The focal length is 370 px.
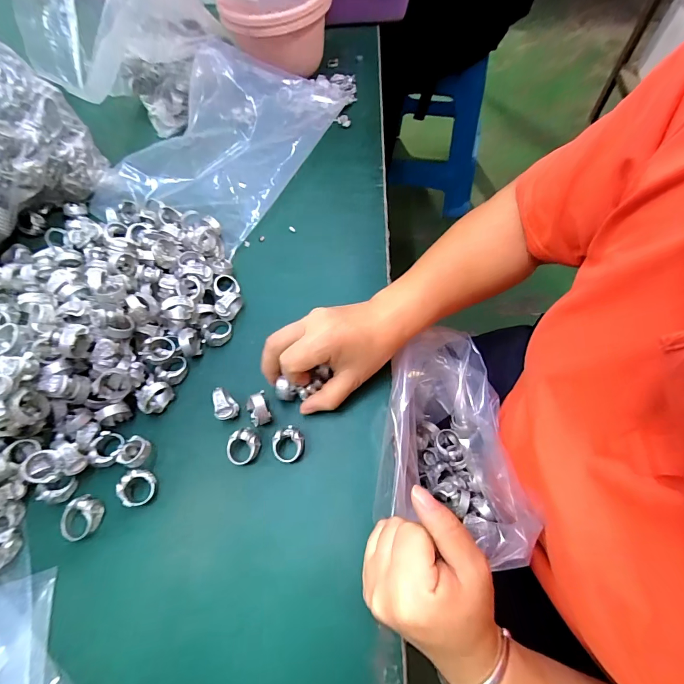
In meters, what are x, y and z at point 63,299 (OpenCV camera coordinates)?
(-0.266, -0.041, 0.351)

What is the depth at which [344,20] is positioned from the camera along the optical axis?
57.9cm

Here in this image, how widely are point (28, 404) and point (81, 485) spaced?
8.3 centimetres

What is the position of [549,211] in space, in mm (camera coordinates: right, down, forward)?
(160, -100, 282)

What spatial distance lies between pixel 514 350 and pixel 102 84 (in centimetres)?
57.7

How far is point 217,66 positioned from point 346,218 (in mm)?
306

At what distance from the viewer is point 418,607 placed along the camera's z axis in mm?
201

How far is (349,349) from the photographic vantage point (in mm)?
292

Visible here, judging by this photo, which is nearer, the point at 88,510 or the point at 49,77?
the point at 88,510

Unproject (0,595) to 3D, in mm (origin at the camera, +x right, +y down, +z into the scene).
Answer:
(-264, 196, 284)

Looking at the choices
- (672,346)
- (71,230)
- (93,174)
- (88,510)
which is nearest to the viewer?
(672,346)

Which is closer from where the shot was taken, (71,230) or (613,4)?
(71,230)

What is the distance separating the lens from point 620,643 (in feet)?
0.60

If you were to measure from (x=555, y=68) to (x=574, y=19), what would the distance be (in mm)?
177

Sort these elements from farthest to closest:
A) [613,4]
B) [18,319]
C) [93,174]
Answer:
1. [613,4]
2. [93,174]
3. [18,319]

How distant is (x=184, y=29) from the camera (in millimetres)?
513

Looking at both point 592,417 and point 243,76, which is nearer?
point 592,417

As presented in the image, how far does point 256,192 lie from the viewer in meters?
0.43

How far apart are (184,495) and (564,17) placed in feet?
6.64

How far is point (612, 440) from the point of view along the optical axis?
0.678ft

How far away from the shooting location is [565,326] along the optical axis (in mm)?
245

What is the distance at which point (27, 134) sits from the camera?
0.39 metres

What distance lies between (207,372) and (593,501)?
0.32m
